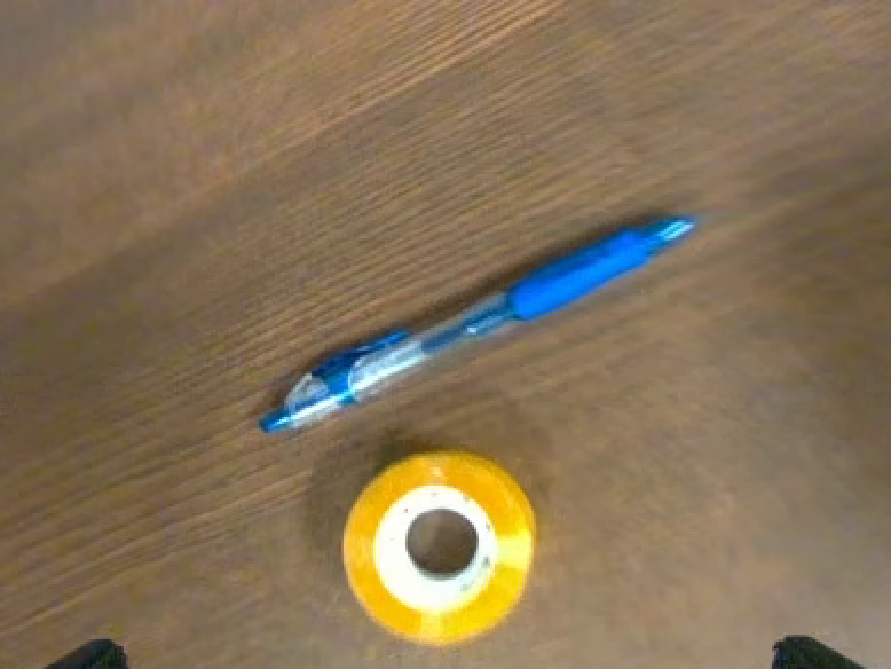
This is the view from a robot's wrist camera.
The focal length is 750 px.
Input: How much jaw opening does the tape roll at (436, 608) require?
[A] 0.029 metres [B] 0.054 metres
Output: [B] 0.054 metres
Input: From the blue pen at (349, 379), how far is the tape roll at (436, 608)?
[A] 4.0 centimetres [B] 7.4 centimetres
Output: [B] 7.4 centimetres
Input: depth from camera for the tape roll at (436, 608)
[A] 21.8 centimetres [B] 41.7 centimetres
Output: [A] 21.8 centimetres
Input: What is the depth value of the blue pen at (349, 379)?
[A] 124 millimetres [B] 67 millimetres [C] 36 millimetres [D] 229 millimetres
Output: [D] 229 millimetres
